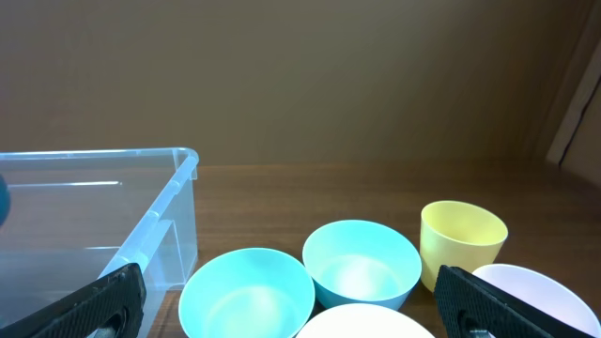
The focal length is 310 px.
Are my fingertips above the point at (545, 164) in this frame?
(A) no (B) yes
A
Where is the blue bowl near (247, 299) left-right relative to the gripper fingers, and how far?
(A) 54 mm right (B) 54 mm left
B
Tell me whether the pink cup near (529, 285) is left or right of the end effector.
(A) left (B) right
B
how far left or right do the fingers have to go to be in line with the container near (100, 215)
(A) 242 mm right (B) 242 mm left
B
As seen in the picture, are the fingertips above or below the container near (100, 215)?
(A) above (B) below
B
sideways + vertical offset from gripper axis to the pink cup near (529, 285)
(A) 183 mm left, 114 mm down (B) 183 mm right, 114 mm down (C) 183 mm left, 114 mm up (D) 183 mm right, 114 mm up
B
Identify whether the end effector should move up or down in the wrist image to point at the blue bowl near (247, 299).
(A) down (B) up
A
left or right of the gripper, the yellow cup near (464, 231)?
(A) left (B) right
B
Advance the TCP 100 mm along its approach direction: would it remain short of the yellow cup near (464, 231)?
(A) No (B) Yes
B
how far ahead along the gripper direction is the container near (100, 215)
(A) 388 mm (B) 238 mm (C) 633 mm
B
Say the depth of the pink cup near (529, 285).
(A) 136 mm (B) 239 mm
B
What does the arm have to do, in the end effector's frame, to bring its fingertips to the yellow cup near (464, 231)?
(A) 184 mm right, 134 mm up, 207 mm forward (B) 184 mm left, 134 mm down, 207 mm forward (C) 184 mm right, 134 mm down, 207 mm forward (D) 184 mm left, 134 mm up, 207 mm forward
C
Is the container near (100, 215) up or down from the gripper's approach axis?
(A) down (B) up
A
